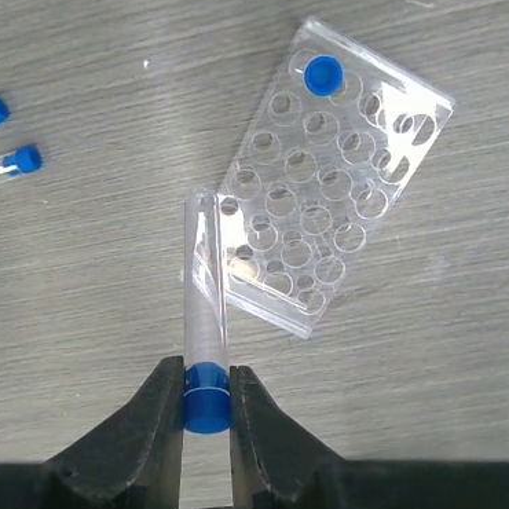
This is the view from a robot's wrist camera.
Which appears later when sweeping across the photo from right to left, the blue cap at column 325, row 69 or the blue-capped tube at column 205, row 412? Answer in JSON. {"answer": "the blue-capped tube"}
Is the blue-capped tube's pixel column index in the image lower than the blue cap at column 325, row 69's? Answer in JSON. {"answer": "yes"}
